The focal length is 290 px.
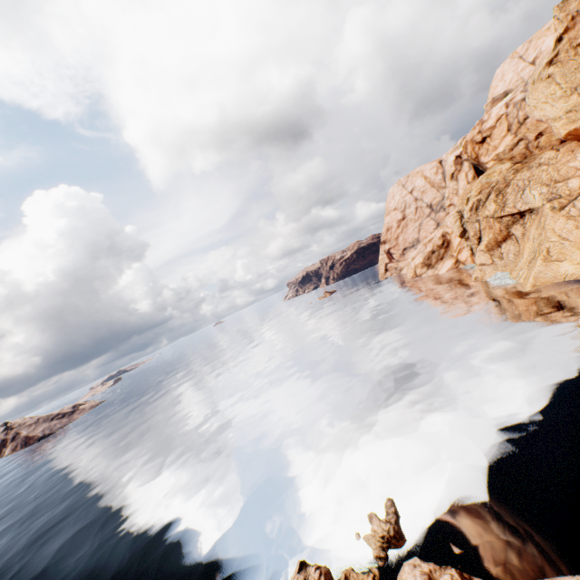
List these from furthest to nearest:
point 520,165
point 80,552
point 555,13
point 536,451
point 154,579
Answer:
point 520,165
point 555,13
point 80,552
point 154,579
point 536,451

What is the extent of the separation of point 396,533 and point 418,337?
25106 millimetres

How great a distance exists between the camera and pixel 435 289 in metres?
52.7

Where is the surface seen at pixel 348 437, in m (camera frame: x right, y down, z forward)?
(4.59, 11.56, 22.77)

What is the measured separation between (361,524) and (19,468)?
9230 centimetres

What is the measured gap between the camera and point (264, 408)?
3612cm

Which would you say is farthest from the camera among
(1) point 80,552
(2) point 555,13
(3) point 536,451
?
(2) point 555,13

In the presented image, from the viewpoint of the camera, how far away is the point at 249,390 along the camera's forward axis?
151 feet

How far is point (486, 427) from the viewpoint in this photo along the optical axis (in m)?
17.5

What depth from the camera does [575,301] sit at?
26.7m

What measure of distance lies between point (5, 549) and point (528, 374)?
53424mm

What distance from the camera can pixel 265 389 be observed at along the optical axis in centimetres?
4291

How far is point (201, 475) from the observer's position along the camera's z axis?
27531 millimetres

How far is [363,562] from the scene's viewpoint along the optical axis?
13.3m

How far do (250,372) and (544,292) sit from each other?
152 ft

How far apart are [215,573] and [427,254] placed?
67.8m

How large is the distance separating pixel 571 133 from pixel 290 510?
169ft

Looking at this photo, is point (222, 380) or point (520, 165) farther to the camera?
point (222, 380)

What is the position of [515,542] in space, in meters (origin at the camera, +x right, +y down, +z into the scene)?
(8.90, 9.97, 11.46)

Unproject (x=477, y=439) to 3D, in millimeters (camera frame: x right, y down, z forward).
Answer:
(10990, 8755, 17031)

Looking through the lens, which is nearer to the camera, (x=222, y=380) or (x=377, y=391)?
(x=377, y=391)

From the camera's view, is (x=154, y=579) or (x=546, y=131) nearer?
(x=154, y=579)

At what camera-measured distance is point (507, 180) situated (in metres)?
44.3
